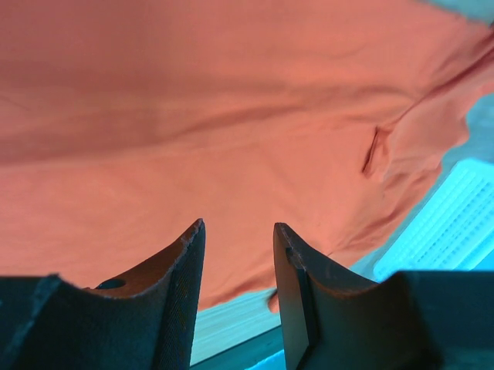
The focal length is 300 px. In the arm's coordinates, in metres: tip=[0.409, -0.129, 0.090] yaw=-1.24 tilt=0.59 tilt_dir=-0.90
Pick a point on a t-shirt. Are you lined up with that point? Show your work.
T-shirt: pixel (155, 116)
Spot straight below the gripper: (181, 154)
Offset right in the image ≈ -0.013 m
Offset up in the image ≈ 0.031 m
Image right, in the arm's axes = (cos(yaw), sin(yaw)) = (cos(-1.24), sin(-1.24)) = (0.325, -0.946)
Image up, in the arm's axes = (-sin(yaw), cos(yaw)) = (0.946, 0.325)
Move = offset right × image right + offset up × image up = -0.013 × (0.325, -0.946) + 0.031 × (0.946, 0.325) = (0.025, 0.022) m
Goal = tip + move = (0.409, -0.129) + (0.025, 0.022) = (0.434, -0.107) m
Length of the move = √(0.025² + 0.022²) = 0.033 m
Lined up (within 0.02 m)? 0.033 ≥ 0.02, so no
